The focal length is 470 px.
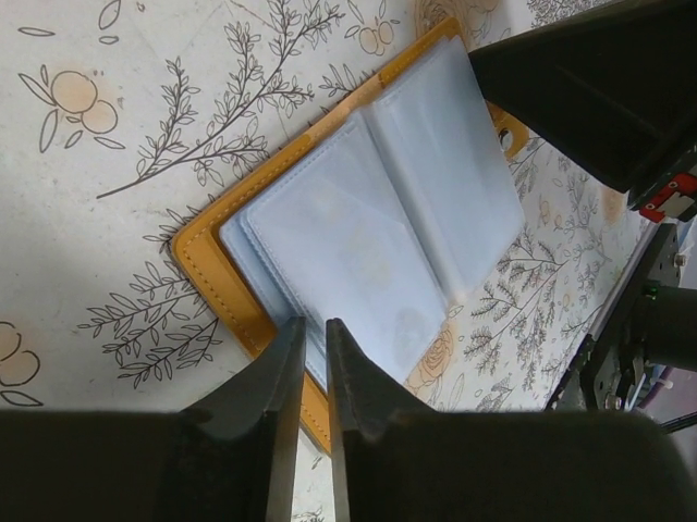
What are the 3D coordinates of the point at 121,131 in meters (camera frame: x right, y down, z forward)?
(-0.058, -0.033, 0.116)

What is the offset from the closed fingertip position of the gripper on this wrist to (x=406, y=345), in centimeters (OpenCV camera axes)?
(3.3, 1.2, 3.3)

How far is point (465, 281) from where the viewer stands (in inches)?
7.88

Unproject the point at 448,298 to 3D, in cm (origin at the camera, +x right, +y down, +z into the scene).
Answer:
(4.1, 1.6, 19.7)

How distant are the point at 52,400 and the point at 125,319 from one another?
25 mm

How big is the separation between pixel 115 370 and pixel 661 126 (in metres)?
0.19

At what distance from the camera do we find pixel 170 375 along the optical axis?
0.13m

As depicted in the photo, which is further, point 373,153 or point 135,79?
point 373,153

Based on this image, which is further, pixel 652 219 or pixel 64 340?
pixel 652 219

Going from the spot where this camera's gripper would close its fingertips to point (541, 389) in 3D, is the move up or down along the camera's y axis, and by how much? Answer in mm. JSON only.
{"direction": "down", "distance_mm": 60}

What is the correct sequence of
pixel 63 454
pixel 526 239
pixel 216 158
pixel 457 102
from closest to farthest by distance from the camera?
pixel 63 454
pixel 216 158
pixel 457 102
pixel 526 239

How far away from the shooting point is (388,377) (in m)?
0.10

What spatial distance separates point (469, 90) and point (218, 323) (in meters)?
0.14

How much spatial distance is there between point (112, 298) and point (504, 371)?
0.21 metres

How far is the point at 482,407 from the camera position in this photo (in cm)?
24.9

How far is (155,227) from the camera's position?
12.3 cm

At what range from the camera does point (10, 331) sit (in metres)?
0.10

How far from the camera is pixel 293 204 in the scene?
0.475ft

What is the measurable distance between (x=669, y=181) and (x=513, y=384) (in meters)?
0.15

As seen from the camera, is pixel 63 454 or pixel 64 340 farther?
pixel 64 340

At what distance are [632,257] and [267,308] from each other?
35.5 cm

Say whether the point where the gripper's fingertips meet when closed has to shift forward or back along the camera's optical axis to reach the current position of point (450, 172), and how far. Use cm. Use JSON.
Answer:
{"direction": "forward", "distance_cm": 4.0}

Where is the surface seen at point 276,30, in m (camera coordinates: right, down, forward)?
(-0.023, -0.072, 0.145)

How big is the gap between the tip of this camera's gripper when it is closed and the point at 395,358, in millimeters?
44

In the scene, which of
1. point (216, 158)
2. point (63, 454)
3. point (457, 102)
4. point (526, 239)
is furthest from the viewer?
point (526, 239)

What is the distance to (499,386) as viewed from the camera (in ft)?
0.85

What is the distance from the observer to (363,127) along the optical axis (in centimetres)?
16.3
